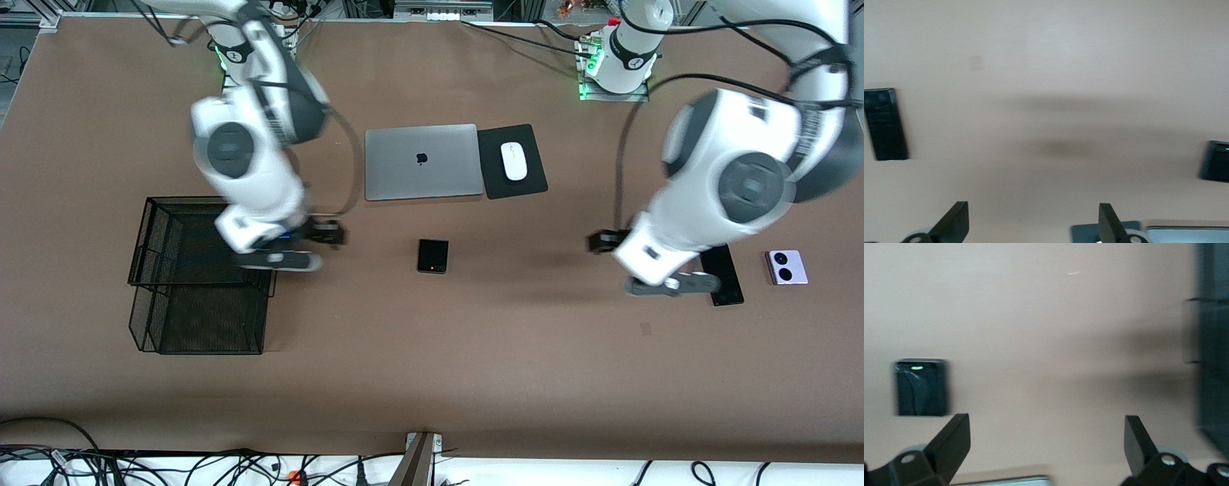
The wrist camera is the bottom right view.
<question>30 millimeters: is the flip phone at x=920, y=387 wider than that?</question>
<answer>Yes.</answer>
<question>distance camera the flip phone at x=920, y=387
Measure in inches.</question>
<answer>15.0</answer>
